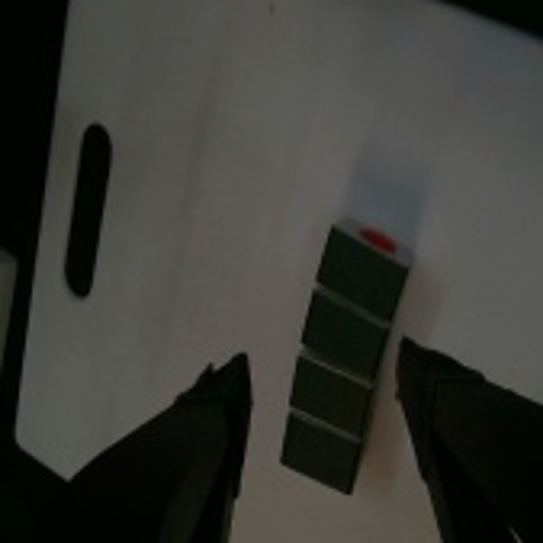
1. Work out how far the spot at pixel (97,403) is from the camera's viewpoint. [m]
Around 0.316m.
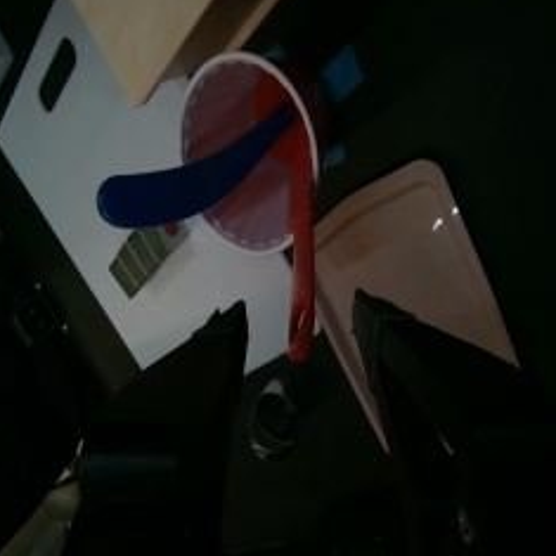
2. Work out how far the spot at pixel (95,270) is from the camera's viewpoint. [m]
Around 0.479m.
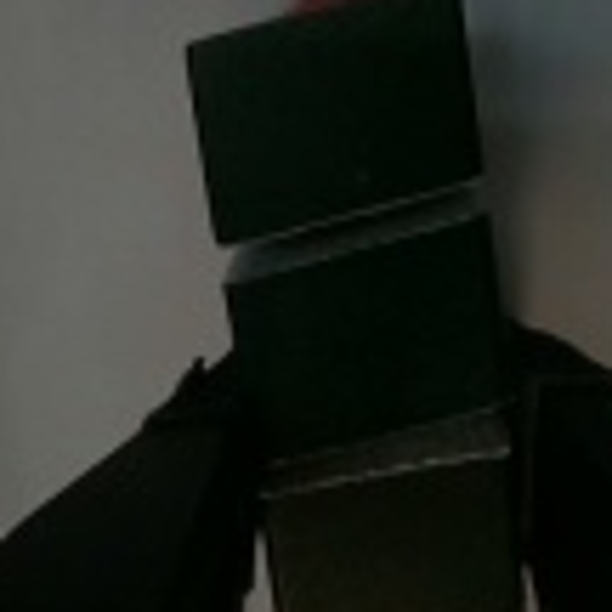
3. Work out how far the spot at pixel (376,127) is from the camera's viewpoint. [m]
Around 0.106m.
